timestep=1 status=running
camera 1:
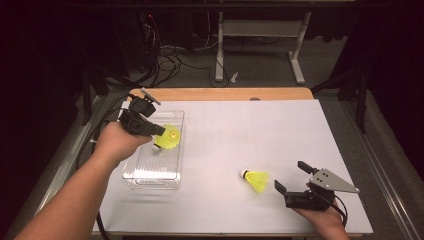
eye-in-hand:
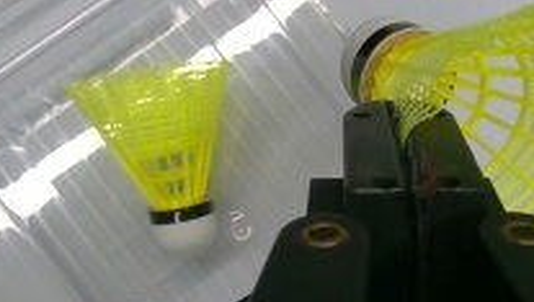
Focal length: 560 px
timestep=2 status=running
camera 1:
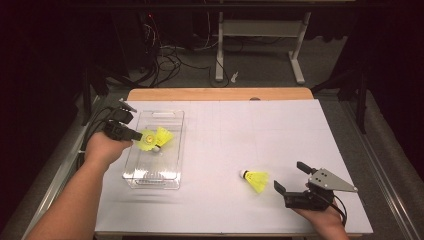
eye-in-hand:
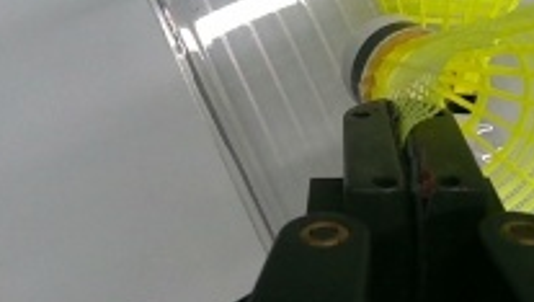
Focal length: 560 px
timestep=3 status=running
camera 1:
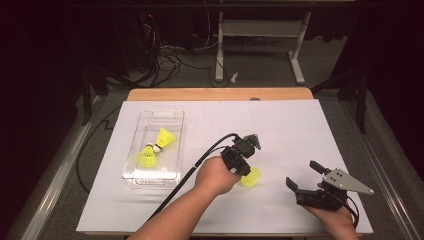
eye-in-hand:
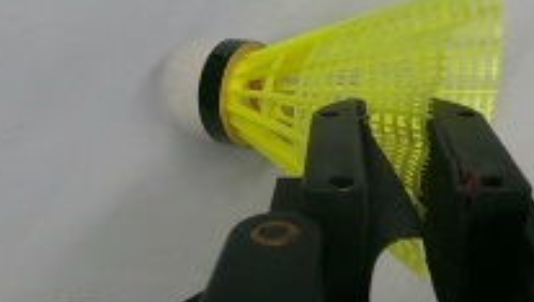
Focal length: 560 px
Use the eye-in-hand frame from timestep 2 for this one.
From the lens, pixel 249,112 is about 197 millimeters away.
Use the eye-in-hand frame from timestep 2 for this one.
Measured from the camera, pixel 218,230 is 193 millimeters away.
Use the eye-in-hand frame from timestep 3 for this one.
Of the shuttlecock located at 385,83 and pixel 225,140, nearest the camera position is the shuttlecock located at 385,83.
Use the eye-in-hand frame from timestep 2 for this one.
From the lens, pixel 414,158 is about 98 millimeters away.
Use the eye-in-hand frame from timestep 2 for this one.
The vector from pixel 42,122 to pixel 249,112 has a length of 68 millimeters.
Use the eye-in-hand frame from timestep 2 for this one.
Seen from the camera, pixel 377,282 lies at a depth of 86 millimeters.
